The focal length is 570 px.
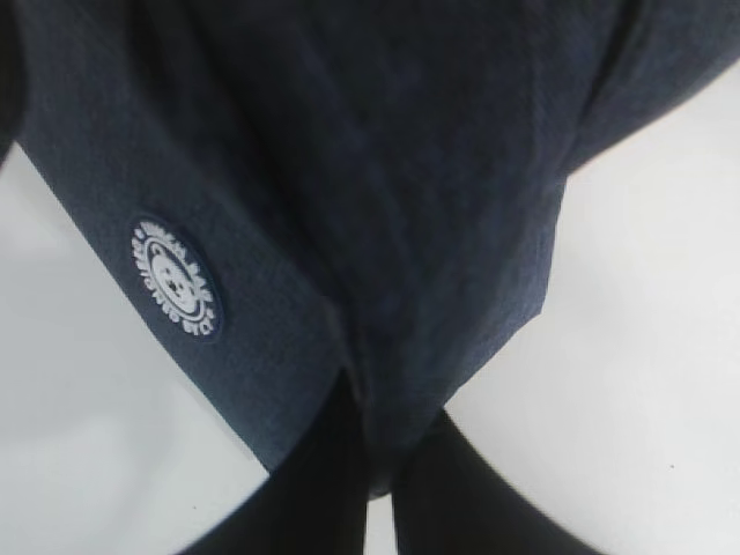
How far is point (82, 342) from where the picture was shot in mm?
215

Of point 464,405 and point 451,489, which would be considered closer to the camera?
point 451,489

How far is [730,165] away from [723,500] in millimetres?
143

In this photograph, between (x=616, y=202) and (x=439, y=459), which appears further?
(x=616, y=202)

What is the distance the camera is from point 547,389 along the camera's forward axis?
0.228 metres

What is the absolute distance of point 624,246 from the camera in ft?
0.820

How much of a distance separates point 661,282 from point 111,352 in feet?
0.739

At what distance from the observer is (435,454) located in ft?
0.273

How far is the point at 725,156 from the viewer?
0.851ft

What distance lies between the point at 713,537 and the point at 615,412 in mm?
57

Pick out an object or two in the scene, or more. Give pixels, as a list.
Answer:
- dark bag (382, 172)
- white round logo (176, 279)

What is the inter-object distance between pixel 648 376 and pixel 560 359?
36 mm

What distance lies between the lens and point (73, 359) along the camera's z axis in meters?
0.213

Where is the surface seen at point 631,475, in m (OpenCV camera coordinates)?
(0.101, 0.084, 0.221)

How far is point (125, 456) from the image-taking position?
20.6cm

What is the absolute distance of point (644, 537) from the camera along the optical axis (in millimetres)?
216

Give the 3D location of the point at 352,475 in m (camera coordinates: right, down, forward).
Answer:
(-0.002, 0.030, 0.078)
